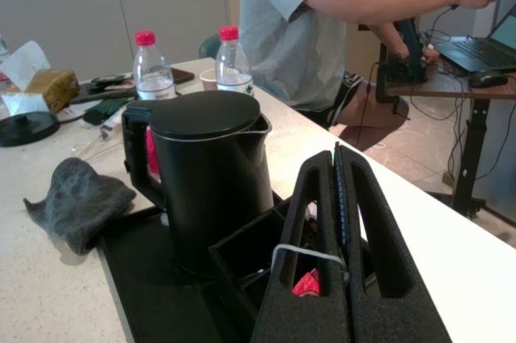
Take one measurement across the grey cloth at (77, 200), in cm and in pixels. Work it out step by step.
Physical size ≈ 11.1 cm
Endpoints: (48, 233), (101, 176)
Apparent size = √((101 − 48)² + (233 − 176)²) = 78 px
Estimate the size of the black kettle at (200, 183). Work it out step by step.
Physical size ≈ 21.0 cm
Endpoints: (195, 93), (205, 274)
Apparent size = √((205 − 195)² + (274 − 93)²) = 181 px
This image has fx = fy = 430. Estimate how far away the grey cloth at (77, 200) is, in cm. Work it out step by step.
Distance from the camera = focal length × physical size / apparent size = 430 × 11.1 / 78 = 61.2 cm
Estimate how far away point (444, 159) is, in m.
2.150
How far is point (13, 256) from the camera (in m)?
0.557
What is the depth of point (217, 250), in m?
0.447
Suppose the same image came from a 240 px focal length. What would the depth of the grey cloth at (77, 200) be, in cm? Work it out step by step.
Distance from the camera = focal length × physical size / apparent size = 240 × 11.1 / 78 = 34.2 cm
